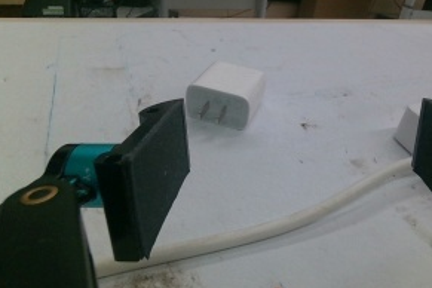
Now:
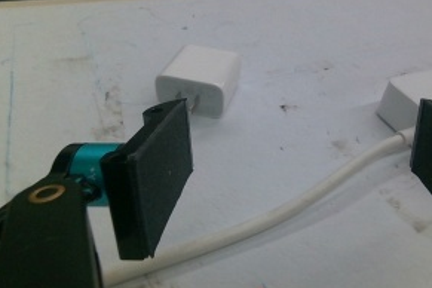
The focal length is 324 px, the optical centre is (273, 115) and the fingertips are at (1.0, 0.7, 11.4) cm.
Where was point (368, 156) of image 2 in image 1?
[384, 174]
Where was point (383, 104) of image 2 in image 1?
[400, 129]
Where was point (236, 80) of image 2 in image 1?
[260, 98]
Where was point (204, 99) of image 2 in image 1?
[231, 110]
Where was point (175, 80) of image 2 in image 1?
[205, 90]
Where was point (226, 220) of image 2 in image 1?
[245, 220]
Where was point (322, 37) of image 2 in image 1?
[342, 67]
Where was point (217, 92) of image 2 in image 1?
[243, 104]
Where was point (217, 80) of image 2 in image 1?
[244, 93]
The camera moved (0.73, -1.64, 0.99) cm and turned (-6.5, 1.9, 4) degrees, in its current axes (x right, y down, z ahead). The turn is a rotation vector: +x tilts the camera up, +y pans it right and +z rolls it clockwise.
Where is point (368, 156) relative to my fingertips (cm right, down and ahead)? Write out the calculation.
In image 1: (384, 174)
Lens distortion: small
Without the rotation = (384, 174) rotated by (6.5, -1.9, -4) degrees = (373, 129)
Parallax in y = 129 - 156 = -27 px
Pixels from centre = 129 - 115 = 14 px
Depth = (focal length * move down - pixels from centre * move ahead) / parallax = (324 * (-1.64) - 14 * 0.99) / (-27) = (-531.36 - 13.86) / (-27) = -545.22 / (-27) = 20.2 cm
Right of the camera = (x - centre x) * depth / focal length = (368 - 273) * 20.2 / 324 = 5.9 cm
Down from the camera = (y - centre y) * depth / focal length = (156 - 115) * 20.2 / 324 = 2.6 cm
Offset = (right, down, depth) - fingertips = (5.9, 2.6, 20.2) - (1.0, 0.7, 11.4) = (4.9, 1.9, 8.8) cm
Is that point where the fingertips would close? no
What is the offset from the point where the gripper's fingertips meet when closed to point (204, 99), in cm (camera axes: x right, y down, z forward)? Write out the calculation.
In image 1: (231, 110)
Lens distortion: small
Without the rotation = (231, 110) rotated by (6.5, -1.9, -4) degrees = (218, 76)
Parallax in y = 76 - 99 = -23 px
Pixels from centre = 76 - 115 = -39 px
Depth = (focal length * move down - pixels from centre * move ahead) / parallax = (324 * (-1.64) - (-39) * 0.99) / (-23) = (-531.36 - (-38.61)) / (-23) = -492.75 / (-23) = 21.4 cm
Right of the camera = (x - centre x) * depth / focal length = (204 - 273) * 21.4 / 324 = -4.6 cm
Down from the camera = (y - centre y) * depth / focal length = (99 - 115) * 21.4 / 324 = -1.1 cm
Offset = (right, down, depth) - fingertips = (-4.6, -1.1, 21.4) - (1.0, 0.7, 11.4) = (-5.6, -1.8, 10.0) cm
Is that point where the fingertips would close? no
